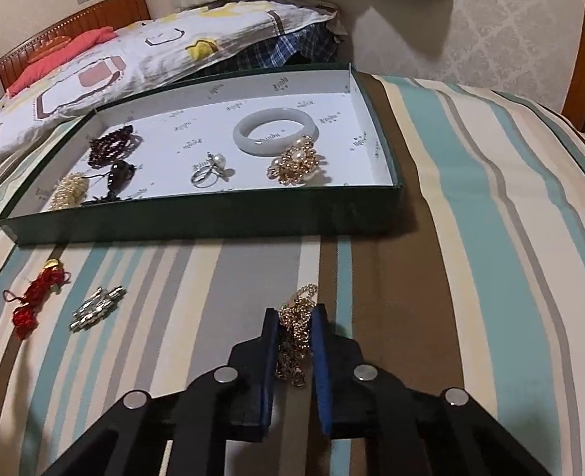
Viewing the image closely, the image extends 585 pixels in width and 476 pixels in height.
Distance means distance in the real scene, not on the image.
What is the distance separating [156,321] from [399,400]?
124 mm

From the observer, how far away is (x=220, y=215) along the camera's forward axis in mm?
156

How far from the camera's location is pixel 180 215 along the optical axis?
0.513 ft

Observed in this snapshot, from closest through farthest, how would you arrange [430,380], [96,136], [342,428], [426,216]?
[342,428] → [430,380] → [426,216] → [96,136]

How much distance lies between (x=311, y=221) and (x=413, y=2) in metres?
0.80

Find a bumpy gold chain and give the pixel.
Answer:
(297, 329)

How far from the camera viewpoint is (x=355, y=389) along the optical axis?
0.07 meters

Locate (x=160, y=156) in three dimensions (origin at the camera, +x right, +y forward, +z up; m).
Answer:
(-0.120, 0.245, 0.074)

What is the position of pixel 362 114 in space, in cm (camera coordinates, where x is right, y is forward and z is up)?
(5.9, 23.0, 10.4)

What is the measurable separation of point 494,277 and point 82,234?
26.6 cm

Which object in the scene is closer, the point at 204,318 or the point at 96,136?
the point at 204,318

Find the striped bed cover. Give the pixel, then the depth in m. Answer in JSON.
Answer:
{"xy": [496, 252], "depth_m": 0.145}

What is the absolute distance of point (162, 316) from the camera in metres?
0.14

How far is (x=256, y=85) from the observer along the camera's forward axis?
29.3 centimetres

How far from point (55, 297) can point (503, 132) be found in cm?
41.4

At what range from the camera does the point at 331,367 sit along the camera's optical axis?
0.08 meters

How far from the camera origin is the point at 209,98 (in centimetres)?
30.4

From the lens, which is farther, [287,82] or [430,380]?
[287,82]

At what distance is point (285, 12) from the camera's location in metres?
0.70

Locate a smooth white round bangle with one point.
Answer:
(276, 131)

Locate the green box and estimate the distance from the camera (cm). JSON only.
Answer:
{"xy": [205, 215], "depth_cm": 15.6}
